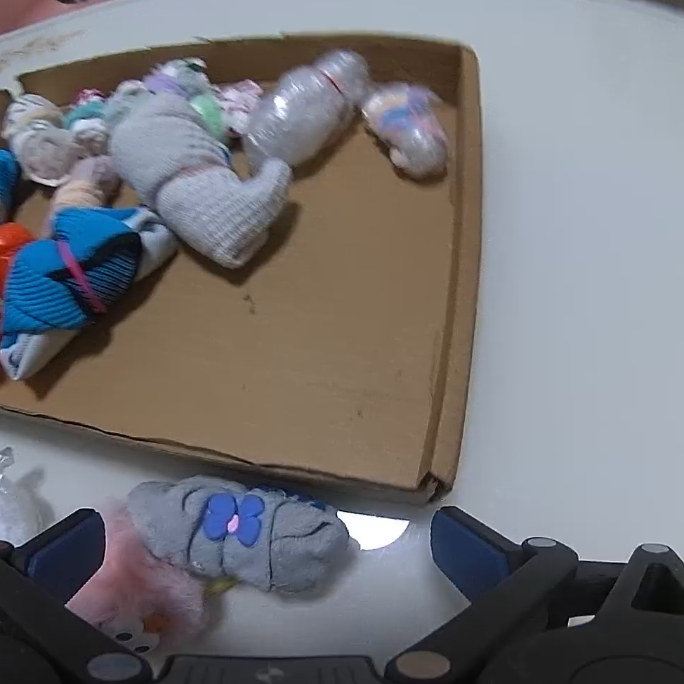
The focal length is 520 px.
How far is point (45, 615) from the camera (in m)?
0.068
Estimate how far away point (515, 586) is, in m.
0.075
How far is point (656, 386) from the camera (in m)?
0.169
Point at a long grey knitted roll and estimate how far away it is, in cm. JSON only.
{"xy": [207, 524], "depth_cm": 16.0}
